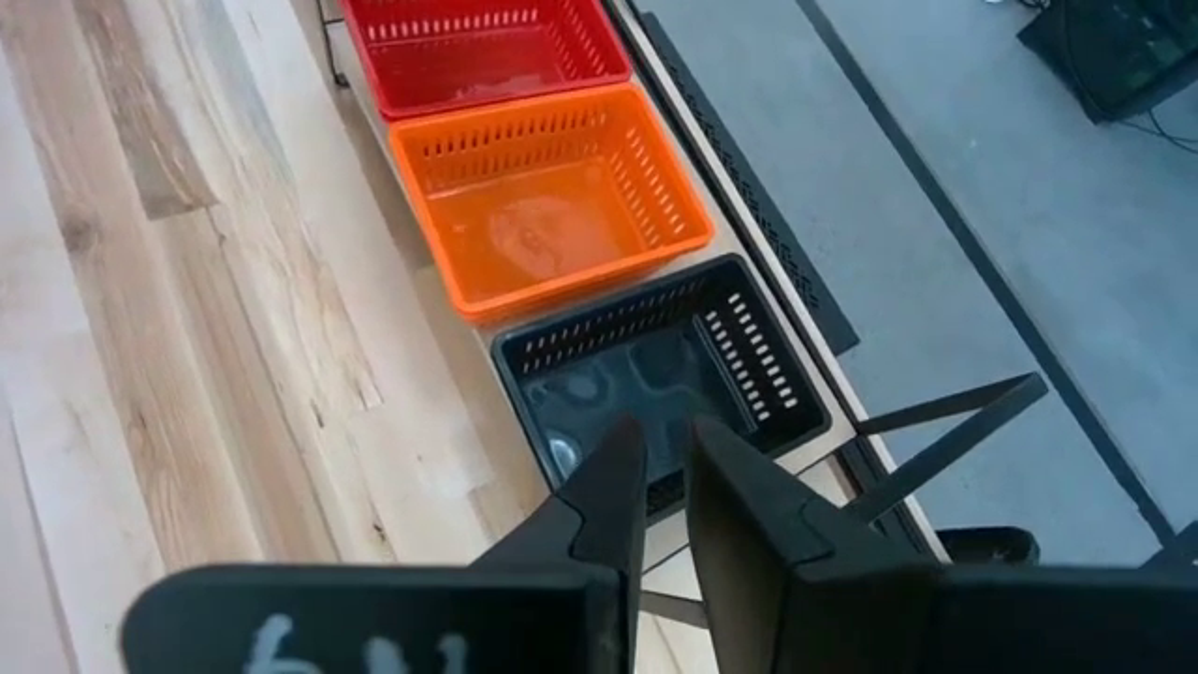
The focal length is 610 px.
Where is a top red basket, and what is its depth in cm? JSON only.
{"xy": [455, 55], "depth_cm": 42.0}
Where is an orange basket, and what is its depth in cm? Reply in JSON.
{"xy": [551, 193], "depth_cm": 39.3}
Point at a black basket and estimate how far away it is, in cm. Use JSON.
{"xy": [671, 352], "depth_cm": 38.0}
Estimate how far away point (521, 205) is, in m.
0.38
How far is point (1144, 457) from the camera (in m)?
1.72
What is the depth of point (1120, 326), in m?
1.89
